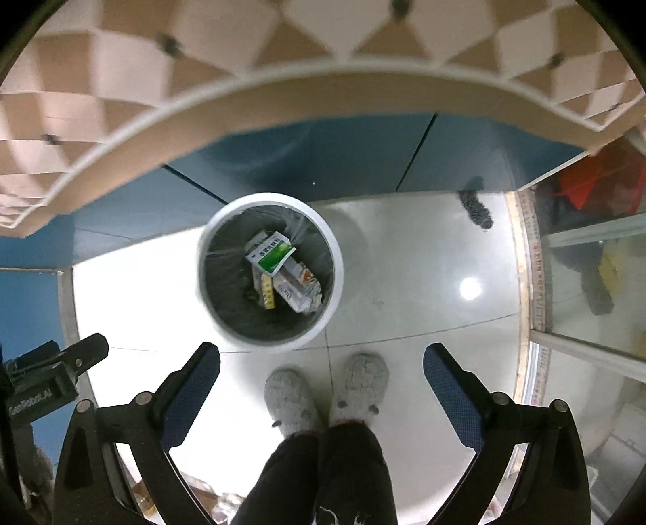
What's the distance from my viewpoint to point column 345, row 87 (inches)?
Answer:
4.6
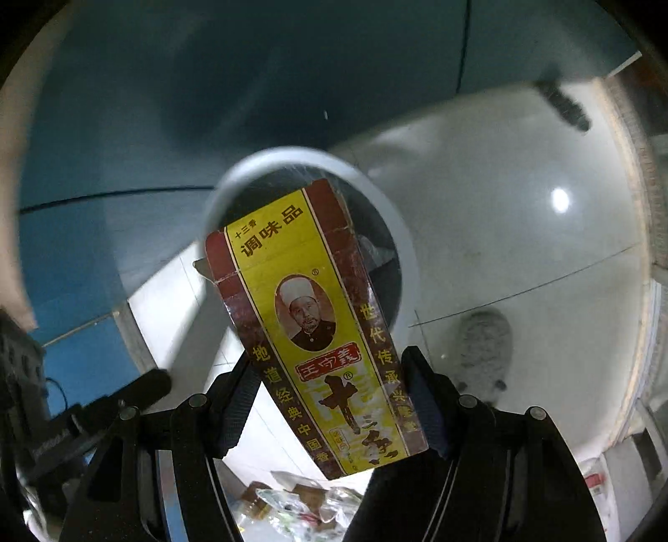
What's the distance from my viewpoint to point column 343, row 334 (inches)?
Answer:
3.8
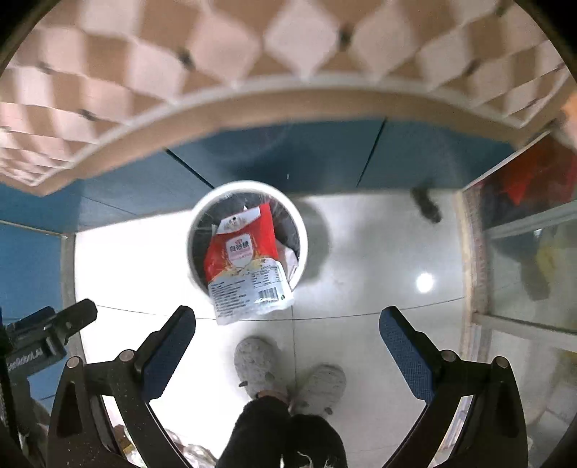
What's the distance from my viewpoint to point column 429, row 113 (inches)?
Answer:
6.2
